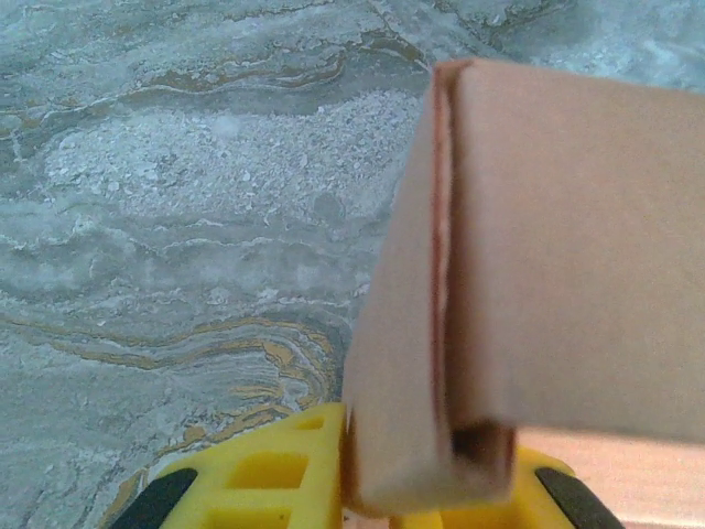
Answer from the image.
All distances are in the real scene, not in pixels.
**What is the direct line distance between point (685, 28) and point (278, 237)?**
Approx. 277 millimeters

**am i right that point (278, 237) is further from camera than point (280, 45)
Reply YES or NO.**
NO

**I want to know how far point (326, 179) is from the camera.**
Approx. 165 millimeters

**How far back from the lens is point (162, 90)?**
Approx. 176 millimeters

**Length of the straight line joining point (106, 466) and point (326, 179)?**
Approx. 114 millimeters

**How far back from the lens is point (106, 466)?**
Approx. 111 millimeters

